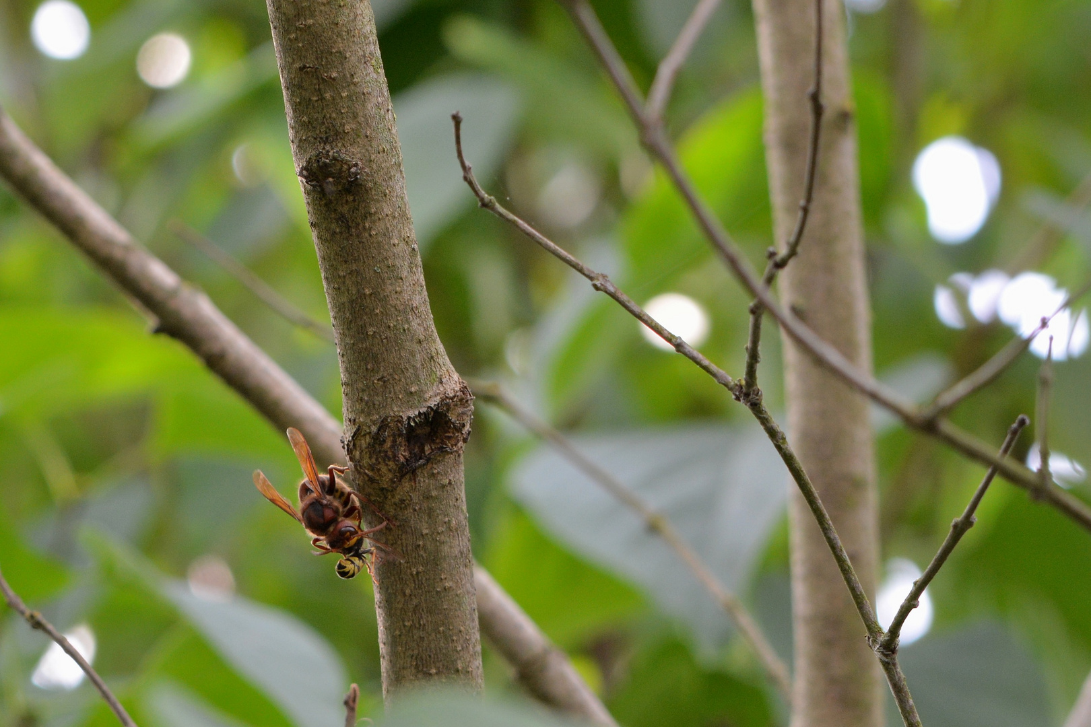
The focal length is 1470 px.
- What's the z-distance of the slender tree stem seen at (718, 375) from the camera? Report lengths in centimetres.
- approximately 27 cm
